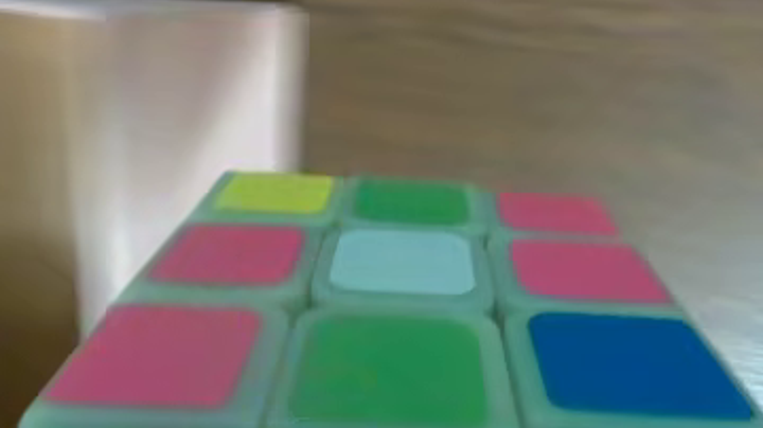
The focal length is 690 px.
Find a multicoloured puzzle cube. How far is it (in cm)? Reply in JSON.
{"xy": [412, 424], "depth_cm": 5.8}
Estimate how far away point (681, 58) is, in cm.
20.0
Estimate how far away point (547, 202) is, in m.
0.105
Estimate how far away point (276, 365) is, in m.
0.065
